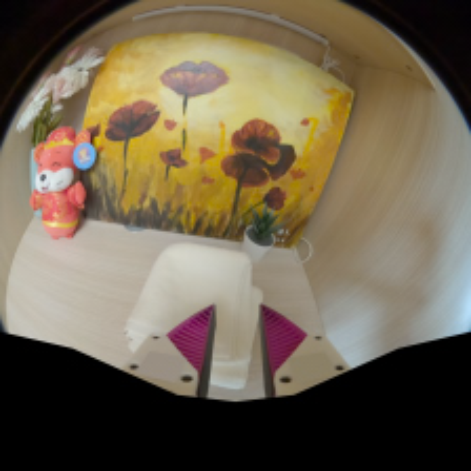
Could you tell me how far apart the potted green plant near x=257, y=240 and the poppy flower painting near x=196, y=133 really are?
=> about 217 mm
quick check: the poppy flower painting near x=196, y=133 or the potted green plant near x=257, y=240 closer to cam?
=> the poppy flower painting
